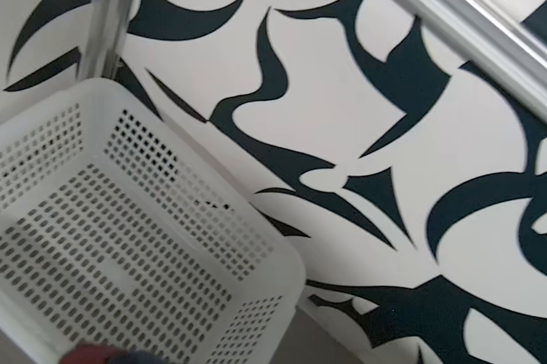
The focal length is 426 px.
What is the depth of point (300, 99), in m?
0.46
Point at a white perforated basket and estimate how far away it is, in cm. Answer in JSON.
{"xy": [107, 226], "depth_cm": 54.6}
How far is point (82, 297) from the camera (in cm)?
49.6
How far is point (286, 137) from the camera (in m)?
0.50
